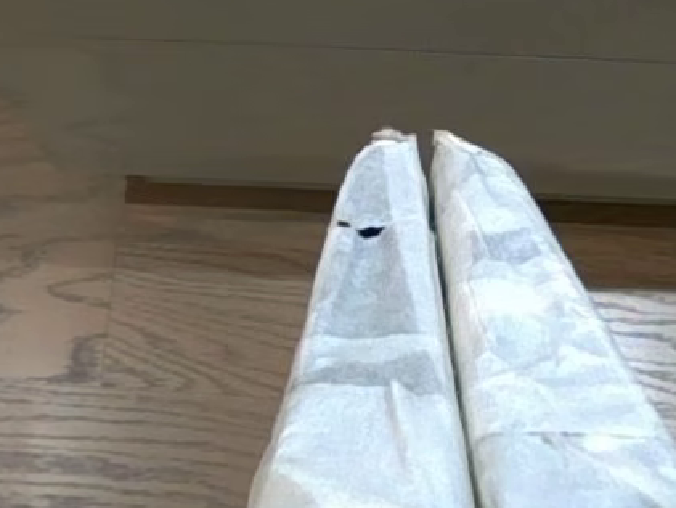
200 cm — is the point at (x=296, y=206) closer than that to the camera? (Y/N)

Y

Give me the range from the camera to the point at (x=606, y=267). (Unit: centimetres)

Estimated at 91 cm.

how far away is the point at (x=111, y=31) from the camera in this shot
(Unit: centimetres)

It's roughly 57 cm from the lens.

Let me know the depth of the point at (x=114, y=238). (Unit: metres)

About 0.91 m.

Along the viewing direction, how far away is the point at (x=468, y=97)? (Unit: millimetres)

Approximately 640 mm.

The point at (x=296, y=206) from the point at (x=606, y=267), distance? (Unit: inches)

11 in

